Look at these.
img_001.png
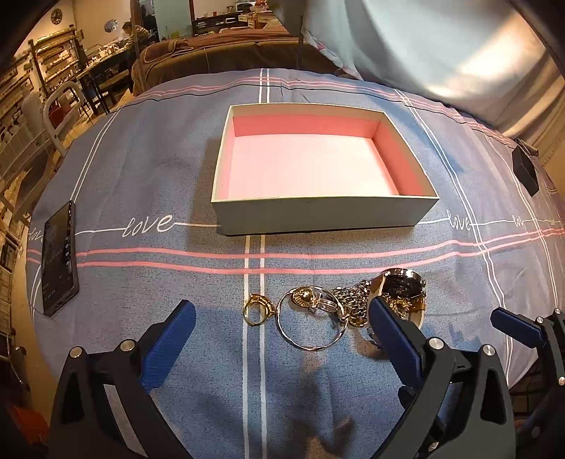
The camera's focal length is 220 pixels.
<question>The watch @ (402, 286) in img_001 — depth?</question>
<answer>It's roughly 0.155 meters from the lens.</answer>
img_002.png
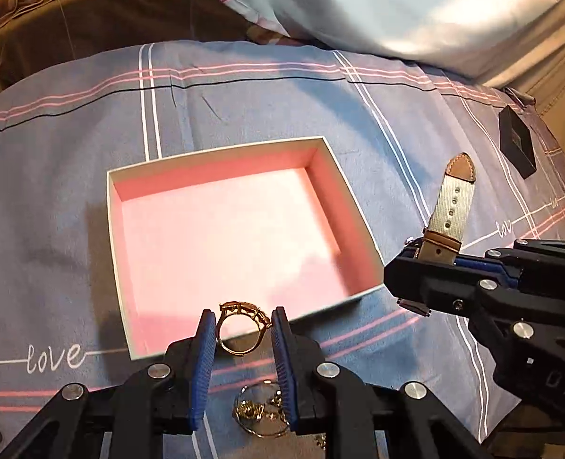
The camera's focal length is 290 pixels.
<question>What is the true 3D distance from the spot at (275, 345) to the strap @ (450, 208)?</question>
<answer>I get 0.094 meters.</answer>
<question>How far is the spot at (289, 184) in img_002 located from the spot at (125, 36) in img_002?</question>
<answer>Close to 0.921 meters.</answer>
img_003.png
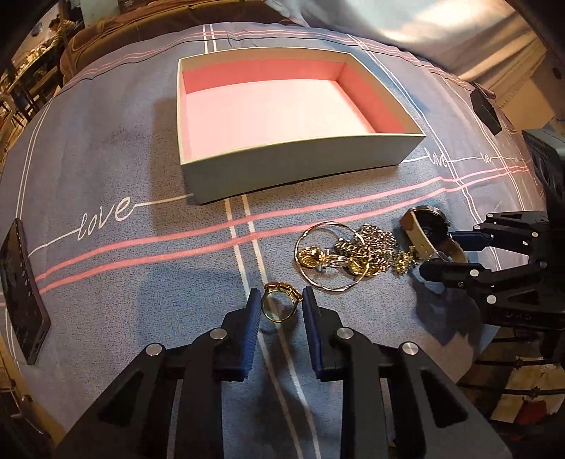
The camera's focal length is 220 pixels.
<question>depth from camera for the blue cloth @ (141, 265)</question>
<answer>Roughly 0.127 meters from the viewpoint.</answer>
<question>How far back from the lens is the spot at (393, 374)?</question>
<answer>The camera is 0.061 meters from the spot at (393, 374).</answer>
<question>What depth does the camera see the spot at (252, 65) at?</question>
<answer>Approximately 0.178 meters.</answer>
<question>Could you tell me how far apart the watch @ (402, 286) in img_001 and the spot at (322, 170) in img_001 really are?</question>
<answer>Best guess: 0.149 meters.</answer>
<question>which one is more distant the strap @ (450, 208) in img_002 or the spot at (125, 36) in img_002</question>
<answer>The spot at (125, 36) in img_002 is farther.</answer>
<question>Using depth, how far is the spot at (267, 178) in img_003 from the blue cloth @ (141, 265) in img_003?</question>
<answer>Somewhere around 0.108 meters.</answer>
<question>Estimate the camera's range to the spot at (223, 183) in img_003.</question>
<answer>0.135 meters.</answer>
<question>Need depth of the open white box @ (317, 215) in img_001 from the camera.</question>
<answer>The camera is 0.175 meters from the open white box @ (317, 215) in img_001.</answer>
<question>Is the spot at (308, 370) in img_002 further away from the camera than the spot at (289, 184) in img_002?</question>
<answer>Nope</answer>
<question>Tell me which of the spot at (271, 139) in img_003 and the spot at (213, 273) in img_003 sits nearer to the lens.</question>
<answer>The spot at (213, 273) in img_003 is the nearer one.</answer>
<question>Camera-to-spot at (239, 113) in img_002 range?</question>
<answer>Its depth is about 0.314 meters.</answer>
